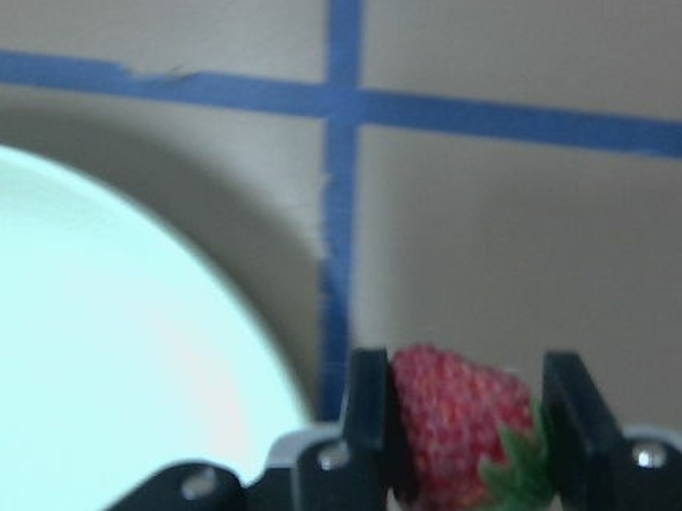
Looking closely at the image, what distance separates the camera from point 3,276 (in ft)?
0.792

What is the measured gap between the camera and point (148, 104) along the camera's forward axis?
0.703 ft

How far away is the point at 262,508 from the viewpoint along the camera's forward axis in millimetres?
111

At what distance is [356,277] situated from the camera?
0.216 metres

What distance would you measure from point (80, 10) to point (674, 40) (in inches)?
6.21

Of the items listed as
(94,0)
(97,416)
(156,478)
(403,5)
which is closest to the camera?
(156,478)

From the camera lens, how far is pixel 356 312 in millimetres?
220

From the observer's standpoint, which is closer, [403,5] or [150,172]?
[403,5]

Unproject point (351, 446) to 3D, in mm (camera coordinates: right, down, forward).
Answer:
(2, 29, 116)

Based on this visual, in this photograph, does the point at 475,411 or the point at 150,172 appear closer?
the point at 475,411

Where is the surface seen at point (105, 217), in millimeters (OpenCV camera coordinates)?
(-65, -11, 215)

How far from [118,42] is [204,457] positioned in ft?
0.423

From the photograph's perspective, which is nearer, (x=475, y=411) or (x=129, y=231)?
(x=475, y=411)

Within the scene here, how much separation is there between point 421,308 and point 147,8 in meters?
0.112

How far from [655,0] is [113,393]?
19.6 cm

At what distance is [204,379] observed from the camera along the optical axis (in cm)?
23.2

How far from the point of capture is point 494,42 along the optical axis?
18.3 centimetres

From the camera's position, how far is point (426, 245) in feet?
0.680

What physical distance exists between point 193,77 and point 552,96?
0.097 m

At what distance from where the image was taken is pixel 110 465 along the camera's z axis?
25.8 cm

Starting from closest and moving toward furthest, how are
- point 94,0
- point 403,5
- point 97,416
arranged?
point 403,5 < point 94,0 < point 97,416

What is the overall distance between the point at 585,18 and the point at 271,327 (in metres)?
0.125

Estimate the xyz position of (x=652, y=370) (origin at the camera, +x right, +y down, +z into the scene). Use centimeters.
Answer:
(8.7, 3.2, 20.2)
